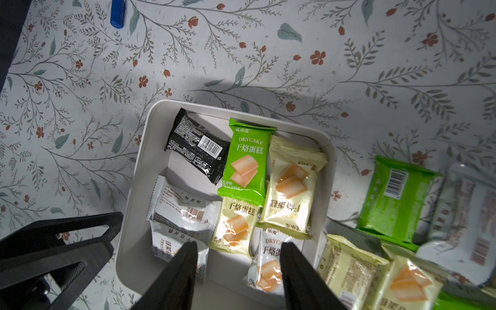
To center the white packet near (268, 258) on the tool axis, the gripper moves 29 mm right and 87 mm down.
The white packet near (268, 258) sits 107 mm from the gripper's fingertips.
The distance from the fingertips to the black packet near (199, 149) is 135 mm.
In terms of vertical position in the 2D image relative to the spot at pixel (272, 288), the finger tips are further up.
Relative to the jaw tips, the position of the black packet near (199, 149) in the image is higher.
